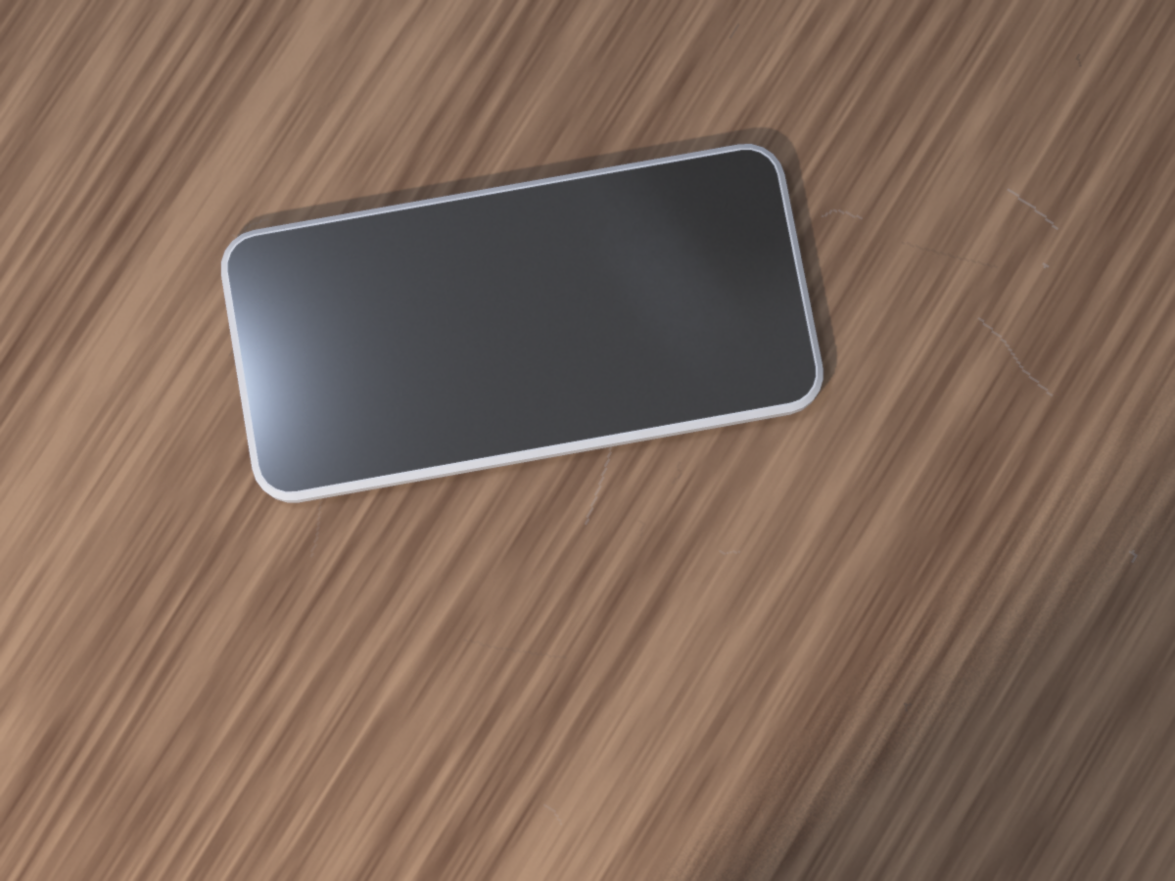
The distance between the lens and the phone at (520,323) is 58.1 cm.
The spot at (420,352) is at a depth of 58.0 cm.
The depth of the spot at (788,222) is 58.4 cm.
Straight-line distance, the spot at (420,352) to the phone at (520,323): 2.7 cm.
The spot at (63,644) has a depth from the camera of 57.8 cm.
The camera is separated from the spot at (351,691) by 57.5 cm.
